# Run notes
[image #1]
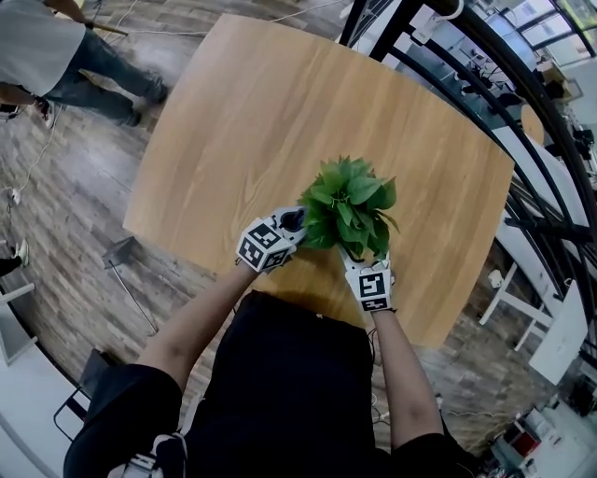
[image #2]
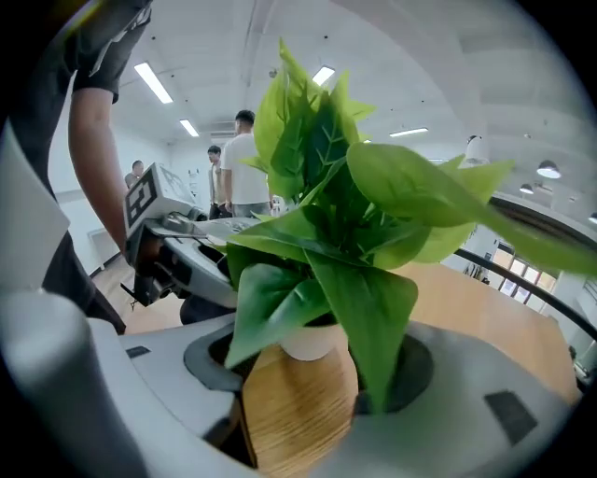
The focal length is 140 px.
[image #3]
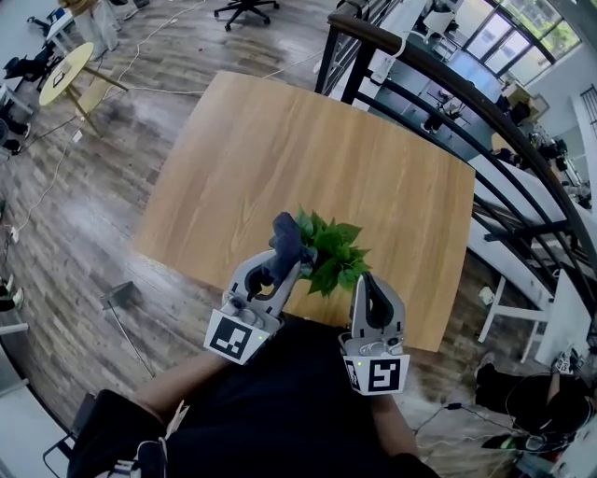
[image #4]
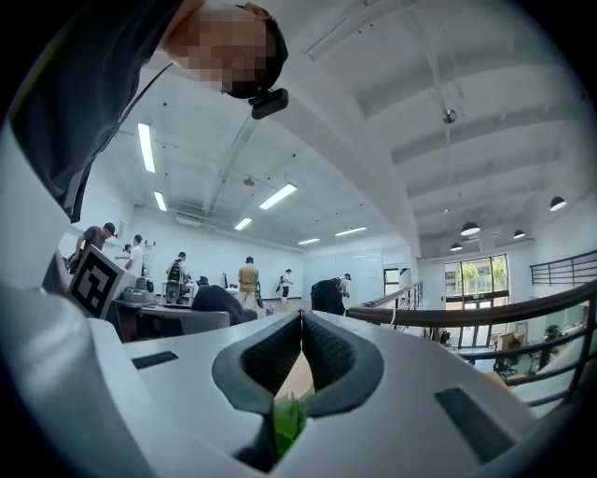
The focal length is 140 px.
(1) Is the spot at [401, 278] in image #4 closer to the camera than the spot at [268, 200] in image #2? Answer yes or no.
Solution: yes
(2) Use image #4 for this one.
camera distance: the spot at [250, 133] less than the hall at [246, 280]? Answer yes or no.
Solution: yes
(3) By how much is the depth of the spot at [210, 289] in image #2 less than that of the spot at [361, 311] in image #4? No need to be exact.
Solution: 676 mm
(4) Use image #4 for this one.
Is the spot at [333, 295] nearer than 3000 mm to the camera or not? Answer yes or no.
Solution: yes
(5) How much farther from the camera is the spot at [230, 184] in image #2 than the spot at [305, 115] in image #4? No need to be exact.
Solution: 467 mm
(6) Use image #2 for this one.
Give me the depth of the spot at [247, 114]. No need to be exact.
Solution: around 1015 mm
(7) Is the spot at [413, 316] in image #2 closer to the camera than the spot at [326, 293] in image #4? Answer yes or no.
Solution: yes
